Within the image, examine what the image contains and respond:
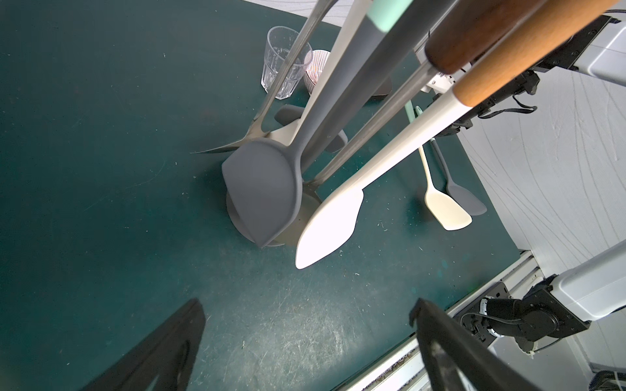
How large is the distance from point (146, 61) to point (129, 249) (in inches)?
10.94

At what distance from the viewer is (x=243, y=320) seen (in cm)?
28.3

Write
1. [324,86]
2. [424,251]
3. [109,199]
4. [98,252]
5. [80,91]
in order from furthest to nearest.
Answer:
[424,251]
[80,91]
[109,199]
[98,252]
[324,86]

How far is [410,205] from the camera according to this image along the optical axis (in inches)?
19.03

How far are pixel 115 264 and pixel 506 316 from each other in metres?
0.63

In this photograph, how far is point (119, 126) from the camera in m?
0.30

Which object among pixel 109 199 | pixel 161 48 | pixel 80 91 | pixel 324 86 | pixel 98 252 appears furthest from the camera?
pixel 161 48

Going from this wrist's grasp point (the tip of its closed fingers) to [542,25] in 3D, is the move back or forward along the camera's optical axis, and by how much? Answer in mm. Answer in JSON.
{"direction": "back", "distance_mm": 25}

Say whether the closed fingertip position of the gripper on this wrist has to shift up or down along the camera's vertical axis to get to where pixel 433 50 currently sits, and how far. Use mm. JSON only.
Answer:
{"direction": "up", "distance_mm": 101}

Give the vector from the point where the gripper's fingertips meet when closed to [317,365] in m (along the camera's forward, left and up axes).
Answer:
(0.204, -0.011, -0.176)

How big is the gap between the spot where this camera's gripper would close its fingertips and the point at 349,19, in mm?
125

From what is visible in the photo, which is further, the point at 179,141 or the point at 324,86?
the point at 179,141

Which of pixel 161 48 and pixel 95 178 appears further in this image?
pixel 161 48

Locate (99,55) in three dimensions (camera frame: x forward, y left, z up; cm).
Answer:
(32.3, 31.0, 18.4)

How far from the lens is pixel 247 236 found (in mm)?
318

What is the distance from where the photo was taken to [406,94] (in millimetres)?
105

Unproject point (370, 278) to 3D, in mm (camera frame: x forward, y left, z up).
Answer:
(380, -107, -145)

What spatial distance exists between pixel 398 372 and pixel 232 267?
300 millimetres

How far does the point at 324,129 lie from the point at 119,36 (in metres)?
0.40

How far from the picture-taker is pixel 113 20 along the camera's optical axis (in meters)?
0.35

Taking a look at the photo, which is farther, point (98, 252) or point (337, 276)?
point (337, 276)

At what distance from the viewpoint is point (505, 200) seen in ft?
2.14

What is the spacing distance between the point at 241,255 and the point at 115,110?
0.850 ft

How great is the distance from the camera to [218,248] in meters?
0.30

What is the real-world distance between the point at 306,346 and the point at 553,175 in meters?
0.72

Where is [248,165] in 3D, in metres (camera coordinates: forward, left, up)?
(0.216, 0.060, 0.022)

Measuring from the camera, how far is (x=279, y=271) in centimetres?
32.1
